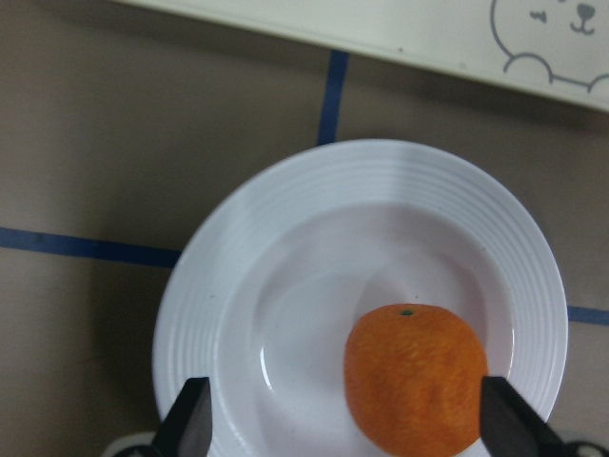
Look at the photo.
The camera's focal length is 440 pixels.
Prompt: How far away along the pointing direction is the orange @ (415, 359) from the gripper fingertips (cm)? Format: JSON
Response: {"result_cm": 3.6}

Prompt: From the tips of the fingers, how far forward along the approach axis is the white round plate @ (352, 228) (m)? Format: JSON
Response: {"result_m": 0.075}

